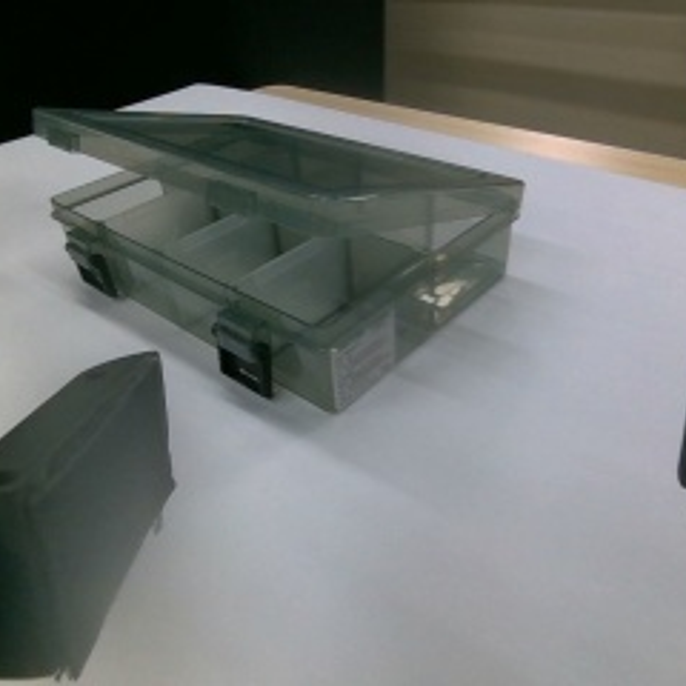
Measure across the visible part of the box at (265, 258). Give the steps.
Actual size ≈ 20.8 cm
Edge pixels: (51, 208), (466, 305)
Size in pixels = √((466 − 51)² + (305 − 208)²) = 426 px
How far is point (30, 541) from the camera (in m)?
0.062
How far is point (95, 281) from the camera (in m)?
0.306
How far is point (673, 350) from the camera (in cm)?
24.9
